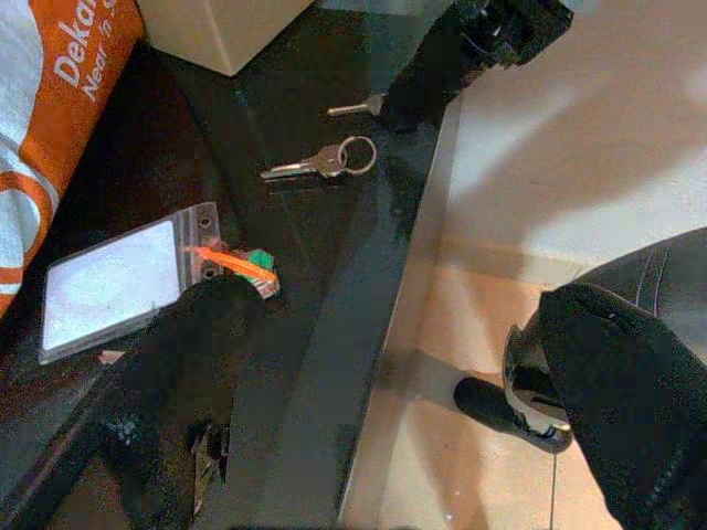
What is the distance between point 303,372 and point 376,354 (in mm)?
38

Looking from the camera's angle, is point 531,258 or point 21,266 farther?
point 531,258

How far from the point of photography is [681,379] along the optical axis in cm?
6.6

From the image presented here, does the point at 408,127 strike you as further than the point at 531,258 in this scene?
No

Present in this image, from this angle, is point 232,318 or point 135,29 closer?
point 232,318

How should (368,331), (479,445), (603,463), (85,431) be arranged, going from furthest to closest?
1. (479,445)
2. (368,331)
3. (603,463)
4. (85,431)

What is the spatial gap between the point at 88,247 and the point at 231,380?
227 millimetres

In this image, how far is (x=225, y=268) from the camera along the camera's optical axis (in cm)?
24.9

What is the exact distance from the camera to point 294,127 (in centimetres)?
30.6

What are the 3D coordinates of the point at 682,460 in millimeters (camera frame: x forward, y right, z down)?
(63, 46, 28)

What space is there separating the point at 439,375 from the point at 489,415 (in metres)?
0.116

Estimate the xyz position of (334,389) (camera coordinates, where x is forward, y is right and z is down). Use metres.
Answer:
(0.227, -0.012, 0.063)

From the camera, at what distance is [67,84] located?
0.276 metres

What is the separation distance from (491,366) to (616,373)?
798mm

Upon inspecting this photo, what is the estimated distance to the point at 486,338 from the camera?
33.50 inches

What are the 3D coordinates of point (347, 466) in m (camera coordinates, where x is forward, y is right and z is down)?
(0.208, -0.004, 0.094)

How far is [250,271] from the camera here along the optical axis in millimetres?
243

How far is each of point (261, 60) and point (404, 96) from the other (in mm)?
124

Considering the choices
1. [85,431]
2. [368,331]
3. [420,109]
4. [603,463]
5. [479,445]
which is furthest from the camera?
[479,445]

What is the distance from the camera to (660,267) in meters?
0.303

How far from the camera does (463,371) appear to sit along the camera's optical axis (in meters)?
0.824

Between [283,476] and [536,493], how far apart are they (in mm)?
671

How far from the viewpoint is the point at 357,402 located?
22.2 cm
